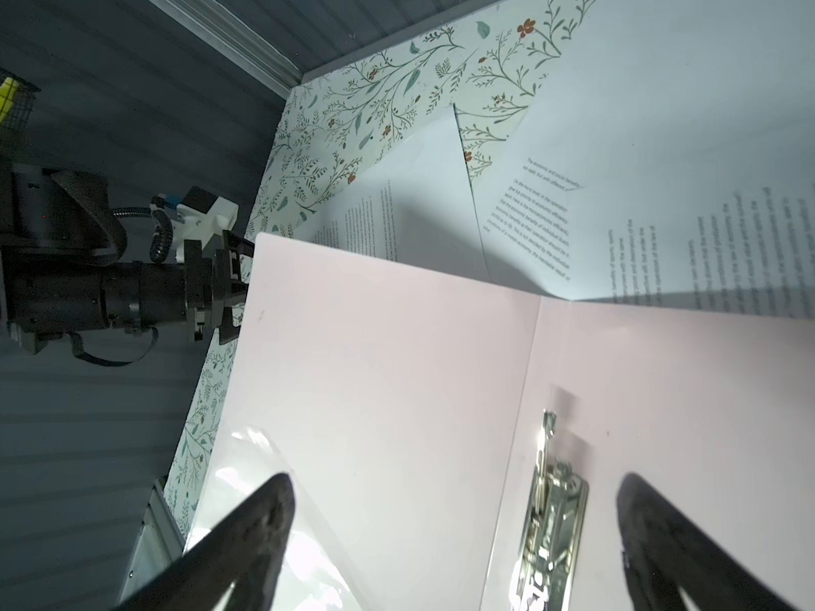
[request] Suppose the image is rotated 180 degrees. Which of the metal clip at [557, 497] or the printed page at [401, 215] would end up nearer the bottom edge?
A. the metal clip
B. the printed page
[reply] B. the printed page
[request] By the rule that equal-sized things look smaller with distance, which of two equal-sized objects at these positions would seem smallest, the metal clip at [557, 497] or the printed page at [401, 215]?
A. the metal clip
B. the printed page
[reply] B. the printed page
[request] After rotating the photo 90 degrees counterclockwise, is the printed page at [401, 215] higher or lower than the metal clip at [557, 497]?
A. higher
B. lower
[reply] B. lower
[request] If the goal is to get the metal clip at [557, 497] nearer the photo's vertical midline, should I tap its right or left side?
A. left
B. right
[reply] B. right
